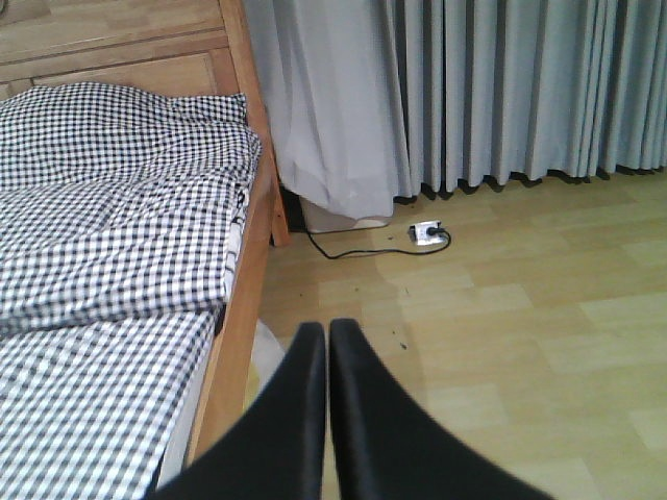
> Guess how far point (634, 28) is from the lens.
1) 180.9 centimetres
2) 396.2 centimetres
1
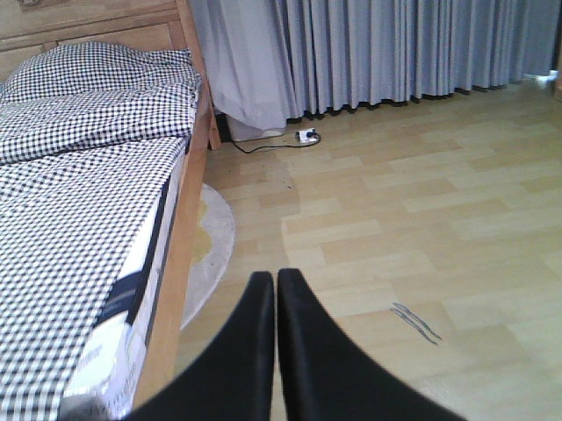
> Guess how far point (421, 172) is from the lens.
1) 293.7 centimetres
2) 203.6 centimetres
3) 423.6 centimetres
2
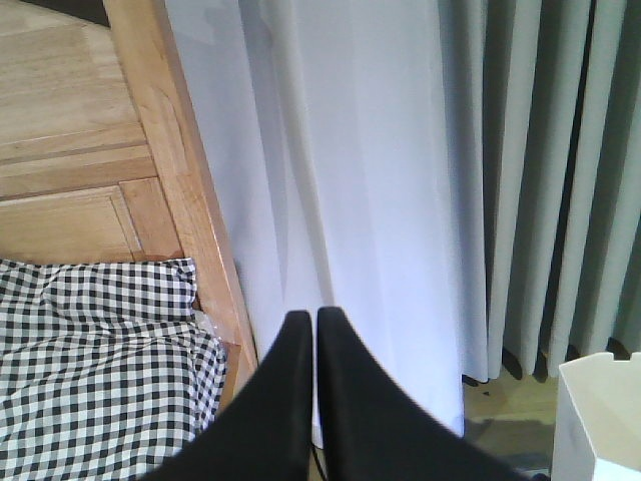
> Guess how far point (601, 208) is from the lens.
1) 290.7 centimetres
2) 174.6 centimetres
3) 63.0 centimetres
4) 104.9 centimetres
4
